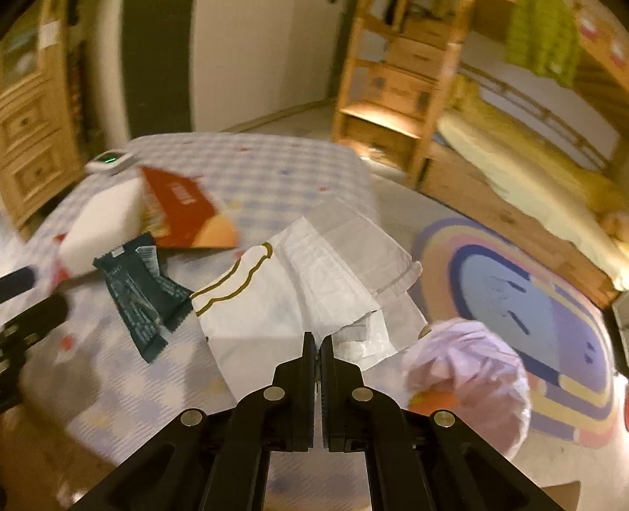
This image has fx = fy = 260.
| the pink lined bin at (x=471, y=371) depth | 398 millimetres. |
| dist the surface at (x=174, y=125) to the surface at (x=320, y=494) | 1421 millimetres. |
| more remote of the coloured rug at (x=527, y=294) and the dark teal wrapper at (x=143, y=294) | The coloured rug. |
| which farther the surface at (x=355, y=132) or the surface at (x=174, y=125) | The surface at (x=355, y=132). |
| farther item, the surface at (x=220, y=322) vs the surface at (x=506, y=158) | The surface at (x=506, y=158). |
